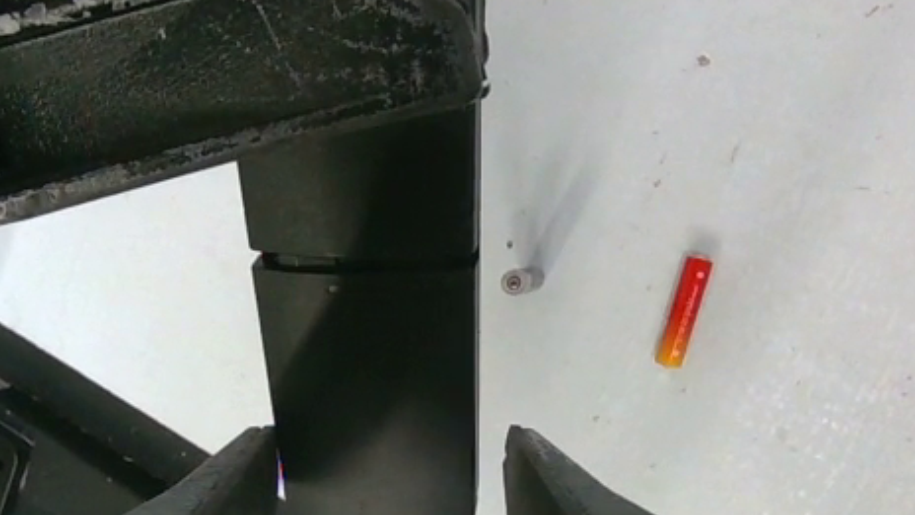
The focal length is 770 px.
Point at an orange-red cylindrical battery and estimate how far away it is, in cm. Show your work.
Location: (695, 275)
Endpoints: (667, 365), (701, 258)
Size in pixels = √((701 - 667)² + (365 - 258)²) = 112 px
Real size ≈ 4.3 cm
Depth = focal length · real size / size in pixels = 770 · 4.3 / 112 = 29.6 cm
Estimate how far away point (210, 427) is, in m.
0.383
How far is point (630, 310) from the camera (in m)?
0.311
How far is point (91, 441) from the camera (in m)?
0.416
